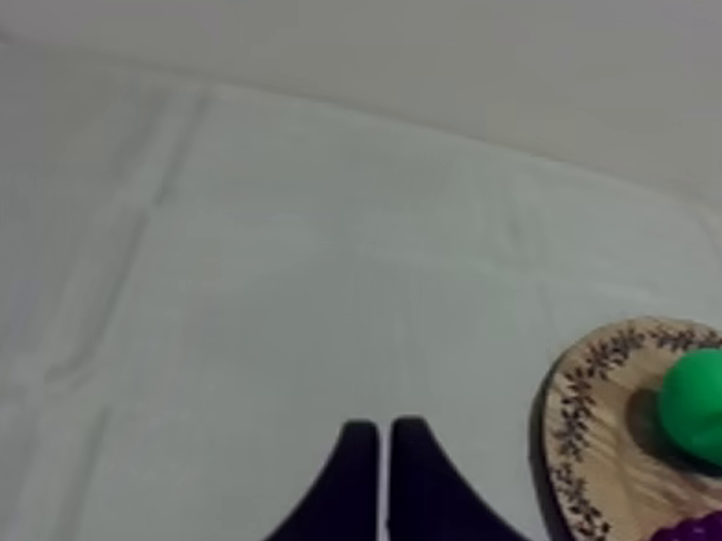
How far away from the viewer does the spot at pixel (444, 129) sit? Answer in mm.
Estimated at 696mm.

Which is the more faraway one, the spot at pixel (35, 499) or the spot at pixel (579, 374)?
I think the spot at pixel (579, 374).

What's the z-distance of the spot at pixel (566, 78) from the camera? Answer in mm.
672mm, roughly.

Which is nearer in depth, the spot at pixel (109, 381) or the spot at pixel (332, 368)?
Should be the spot at pixel (109, 381).

